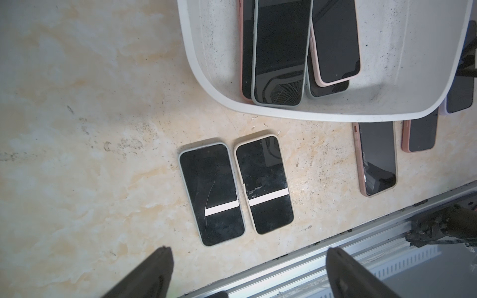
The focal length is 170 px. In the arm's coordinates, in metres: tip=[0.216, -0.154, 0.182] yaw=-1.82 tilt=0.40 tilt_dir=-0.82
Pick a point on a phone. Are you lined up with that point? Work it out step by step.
Phone: pixel (206, 162)
Going straight down, the gripper lands at: (219, 177)
Offset right in the image ≈ -0.019 m
Offset up in the image ≈ 0.022 m
Image right, in the arm's axes = (cos(yaw), sin(yaw)) = (cos(-1.82), sin(-1.82)) = (-0.247, -0.969)
Image up, in the arm's axes = (-sin(yaw), cos(yaw)) = (0.969, -0.247)
Move = offset right × image right + offset up × image up = -0.019 × (-0.247, -0.969) + 0.022 × (0.969, -0.247) = (0.026, 0.013) m
Goal = tip + move = (0.216, -0.154) + (0.026, 0.013) = (0.242, -0.141) m
Distance to move = √(0.026² + 0.013²) = 0.029 m
Lined up (within 0.02 m)? 0.029 ≥ 0.02, so no
